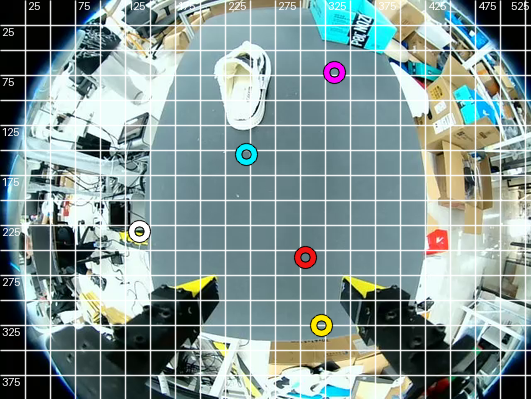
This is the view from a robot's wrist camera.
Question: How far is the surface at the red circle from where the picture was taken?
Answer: 32.4 cm

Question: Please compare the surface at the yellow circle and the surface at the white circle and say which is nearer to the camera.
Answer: the surface at the yellow circle

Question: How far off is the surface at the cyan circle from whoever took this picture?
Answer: 32.9 cm

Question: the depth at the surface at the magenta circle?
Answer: 32.8 cm

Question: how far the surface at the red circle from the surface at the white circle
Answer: 122.3 cm

